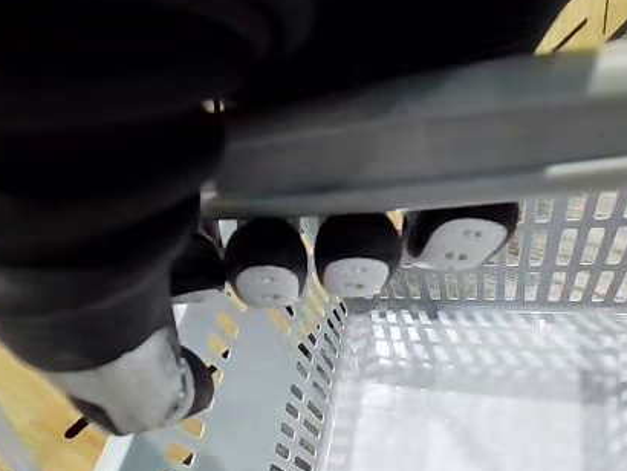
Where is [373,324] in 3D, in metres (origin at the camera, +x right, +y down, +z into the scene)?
(0.049, 0.073, 0.374)

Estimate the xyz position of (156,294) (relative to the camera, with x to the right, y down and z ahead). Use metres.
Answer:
(-0.023, 0.009, 0.066)

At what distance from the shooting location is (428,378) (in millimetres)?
341

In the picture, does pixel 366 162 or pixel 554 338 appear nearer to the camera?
pixel 366 162

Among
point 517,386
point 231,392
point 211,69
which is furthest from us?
point 517,386

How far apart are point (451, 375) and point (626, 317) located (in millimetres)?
123

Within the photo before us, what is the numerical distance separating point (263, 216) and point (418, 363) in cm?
29.2

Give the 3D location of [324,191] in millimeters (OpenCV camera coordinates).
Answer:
(2, -7, 83)

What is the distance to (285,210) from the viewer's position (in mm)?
87

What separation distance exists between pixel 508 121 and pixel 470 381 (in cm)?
30.2

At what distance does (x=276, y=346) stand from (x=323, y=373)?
0.260ft

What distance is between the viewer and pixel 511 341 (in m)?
0.347

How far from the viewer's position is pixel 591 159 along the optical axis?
73 mm

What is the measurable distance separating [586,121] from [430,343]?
30.8 centimetres

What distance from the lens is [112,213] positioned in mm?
52

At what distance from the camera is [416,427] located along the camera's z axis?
1.053 feet

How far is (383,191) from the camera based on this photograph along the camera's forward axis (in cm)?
8.1

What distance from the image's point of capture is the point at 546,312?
356 mm

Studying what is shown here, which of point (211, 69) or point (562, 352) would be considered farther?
point (562, 352)

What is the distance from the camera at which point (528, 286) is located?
13.56 inches

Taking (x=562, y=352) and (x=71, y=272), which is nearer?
(x=71, y=272)

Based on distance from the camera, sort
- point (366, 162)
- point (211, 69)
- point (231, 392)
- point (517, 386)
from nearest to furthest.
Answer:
point (211, 69)
point (366, 162)
point (231, 392)
point (517, 386)

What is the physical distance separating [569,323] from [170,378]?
1.110ft
